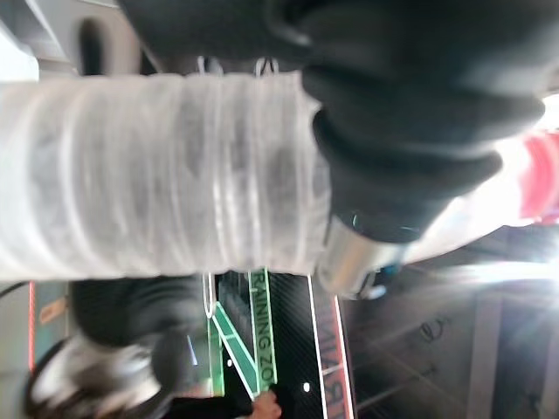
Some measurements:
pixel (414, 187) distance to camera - 0.072 meters
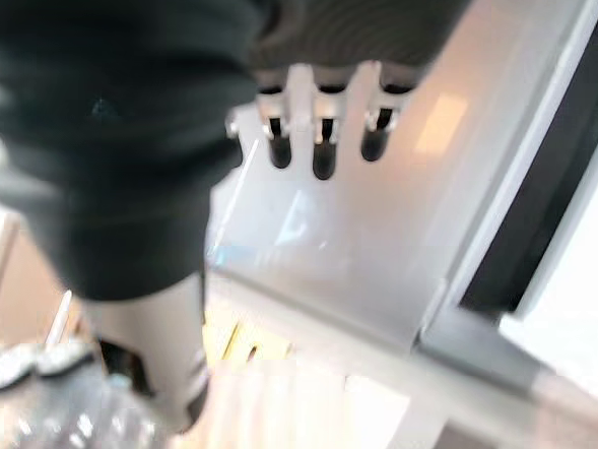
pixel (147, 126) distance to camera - 0.053 meters
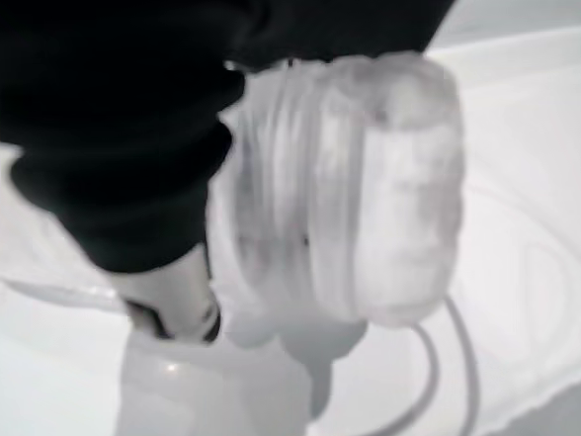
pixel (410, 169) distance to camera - 0.084 meters
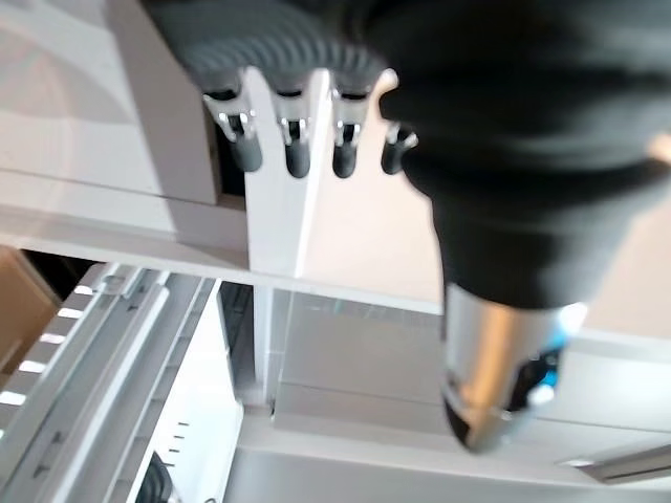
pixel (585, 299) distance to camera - 0.065 meters
